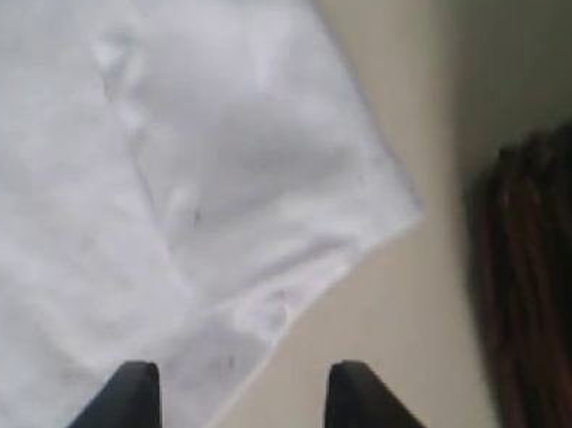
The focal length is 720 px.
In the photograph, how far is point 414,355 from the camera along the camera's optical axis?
8.99 inches

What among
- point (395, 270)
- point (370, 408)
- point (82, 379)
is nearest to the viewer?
point (370, 408)

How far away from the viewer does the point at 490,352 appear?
243 millimetres

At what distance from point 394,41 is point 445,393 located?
113 millimetres

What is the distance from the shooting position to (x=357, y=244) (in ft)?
0.721

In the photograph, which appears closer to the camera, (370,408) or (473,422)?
(370,408)

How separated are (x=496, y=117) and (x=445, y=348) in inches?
3.18

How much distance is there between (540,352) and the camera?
0.230 metres

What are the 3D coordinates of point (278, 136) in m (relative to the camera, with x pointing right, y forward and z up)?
(-0.002, 0.211, 0.023)

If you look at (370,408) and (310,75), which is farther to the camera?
(310,75)

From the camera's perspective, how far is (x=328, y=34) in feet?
0.716

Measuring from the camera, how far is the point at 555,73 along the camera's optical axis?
0.265 meters

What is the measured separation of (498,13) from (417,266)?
9.4 cm

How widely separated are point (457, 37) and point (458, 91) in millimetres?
18

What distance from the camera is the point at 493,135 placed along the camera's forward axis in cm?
25.1

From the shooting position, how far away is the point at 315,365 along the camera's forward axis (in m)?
0.211

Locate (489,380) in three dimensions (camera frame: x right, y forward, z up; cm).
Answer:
(6.6, 24.1, -5.4)

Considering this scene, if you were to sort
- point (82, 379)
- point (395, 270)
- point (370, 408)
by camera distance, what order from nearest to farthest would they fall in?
point (370, 408)
point (82, 379)
point (395, 270)

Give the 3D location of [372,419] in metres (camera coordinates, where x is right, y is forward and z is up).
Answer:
(0.011, 0.095, -0.027)

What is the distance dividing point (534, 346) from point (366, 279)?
0.058 metres

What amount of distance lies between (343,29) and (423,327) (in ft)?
0.317

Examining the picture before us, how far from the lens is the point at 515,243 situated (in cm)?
24.0

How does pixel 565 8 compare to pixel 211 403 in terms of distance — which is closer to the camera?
pixel 211 403
